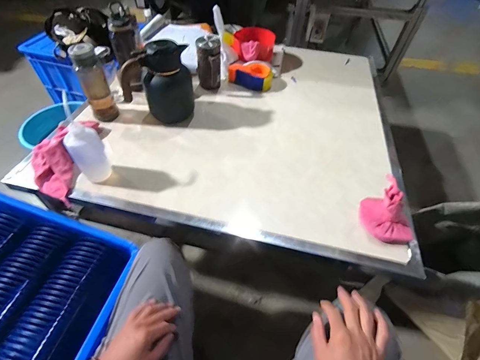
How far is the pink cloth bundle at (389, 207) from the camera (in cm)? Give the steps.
Edge pixels: (389, 174), (389, 244)
Real span ≈ 15.9 cm
Span in pixels = 244 - 174 = 70 px
Focal length ≈ 270 px
Distance from the camera = focal length · real span / span in pixels = 270 · 15.9 / 70 = 61.3 cm
